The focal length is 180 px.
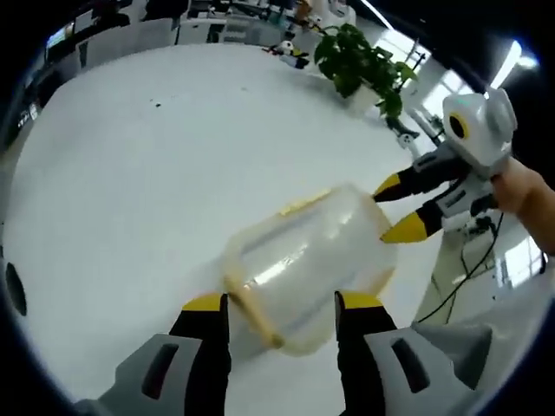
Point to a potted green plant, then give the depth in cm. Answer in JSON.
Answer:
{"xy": [359, 61], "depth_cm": 35.8}

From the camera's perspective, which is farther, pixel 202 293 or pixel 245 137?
pixel 245 137

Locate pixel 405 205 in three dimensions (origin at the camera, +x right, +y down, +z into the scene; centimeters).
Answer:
(29.3, -0.6, 36.8)

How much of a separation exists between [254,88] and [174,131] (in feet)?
0.81

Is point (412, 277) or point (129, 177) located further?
point (412, 277)

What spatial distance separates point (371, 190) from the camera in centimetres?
33.9

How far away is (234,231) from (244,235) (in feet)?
0.04

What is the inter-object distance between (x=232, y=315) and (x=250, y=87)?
0.46m

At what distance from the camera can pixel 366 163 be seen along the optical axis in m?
0.38

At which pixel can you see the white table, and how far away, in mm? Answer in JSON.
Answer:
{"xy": [130, 173], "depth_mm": 181}

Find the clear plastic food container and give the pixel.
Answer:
(303, 260)

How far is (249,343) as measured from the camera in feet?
0.49

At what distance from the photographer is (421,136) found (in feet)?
2.99

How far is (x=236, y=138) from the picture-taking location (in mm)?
275

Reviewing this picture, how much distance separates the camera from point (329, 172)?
1.022 ft

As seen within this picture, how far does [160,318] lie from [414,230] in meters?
0.26

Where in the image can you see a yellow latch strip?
[253, 313]

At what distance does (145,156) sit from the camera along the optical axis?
0.20 m

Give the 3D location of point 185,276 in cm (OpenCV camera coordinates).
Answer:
(-9.9, 6.9, 16.0)

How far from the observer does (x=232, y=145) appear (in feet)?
0.87

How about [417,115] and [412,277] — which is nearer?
[412,277]
